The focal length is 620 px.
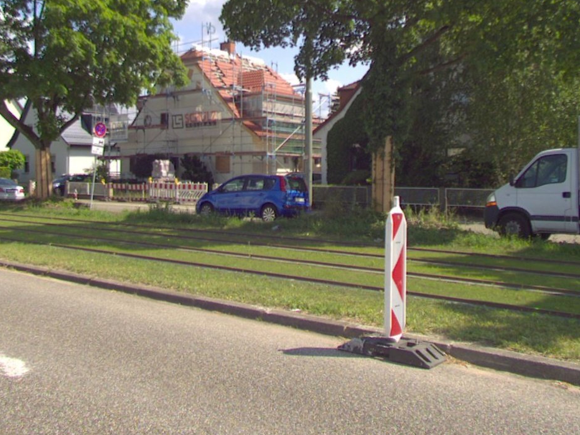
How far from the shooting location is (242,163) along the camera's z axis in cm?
3741

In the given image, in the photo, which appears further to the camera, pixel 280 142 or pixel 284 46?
pixel 280 142

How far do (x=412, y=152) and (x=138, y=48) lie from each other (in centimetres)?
1204

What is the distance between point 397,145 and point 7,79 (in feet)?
56.8

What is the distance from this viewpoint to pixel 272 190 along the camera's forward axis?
743 inches

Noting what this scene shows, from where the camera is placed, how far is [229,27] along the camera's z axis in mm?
17651

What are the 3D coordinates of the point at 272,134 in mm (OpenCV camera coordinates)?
(-1053, -4645, 35664)

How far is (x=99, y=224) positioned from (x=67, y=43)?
901 cm

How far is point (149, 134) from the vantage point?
4245 centimetres

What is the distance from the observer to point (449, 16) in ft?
50.8

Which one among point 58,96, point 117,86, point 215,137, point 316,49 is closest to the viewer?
point 316,49

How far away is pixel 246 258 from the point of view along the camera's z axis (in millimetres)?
11370

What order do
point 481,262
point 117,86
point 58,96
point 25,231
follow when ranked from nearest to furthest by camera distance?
1. point 481,262
2. point 25,231
3. point 58,96
4. point 117,86

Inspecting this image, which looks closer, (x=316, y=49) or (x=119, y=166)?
(x=316, y=49)

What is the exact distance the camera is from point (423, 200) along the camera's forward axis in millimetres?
24785

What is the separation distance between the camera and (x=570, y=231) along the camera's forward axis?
552 inches

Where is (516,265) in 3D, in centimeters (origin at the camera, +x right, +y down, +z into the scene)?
(377, 75, 1091)

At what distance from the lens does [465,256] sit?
473 inches

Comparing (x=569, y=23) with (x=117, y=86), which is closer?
(x=569, y=23)

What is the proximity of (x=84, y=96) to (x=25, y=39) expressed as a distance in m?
6.58

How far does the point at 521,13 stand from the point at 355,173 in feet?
63.4

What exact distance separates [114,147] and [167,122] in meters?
4.64

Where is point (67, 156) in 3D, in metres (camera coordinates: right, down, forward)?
(-17.92, -4.73, 48.39)
